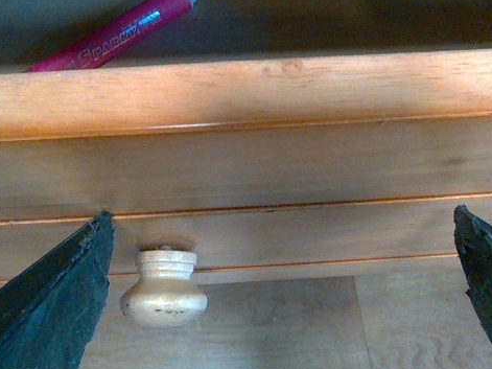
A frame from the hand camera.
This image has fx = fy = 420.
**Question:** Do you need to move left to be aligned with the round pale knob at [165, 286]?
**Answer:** Yes.

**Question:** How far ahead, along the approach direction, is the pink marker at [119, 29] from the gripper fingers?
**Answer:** Roughly 4.9 inches.

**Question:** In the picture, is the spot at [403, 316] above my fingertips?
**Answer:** No.

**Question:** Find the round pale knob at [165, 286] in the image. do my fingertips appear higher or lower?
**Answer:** Higher.

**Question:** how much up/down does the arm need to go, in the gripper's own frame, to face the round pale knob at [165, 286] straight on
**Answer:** Down: 0.7 inches.

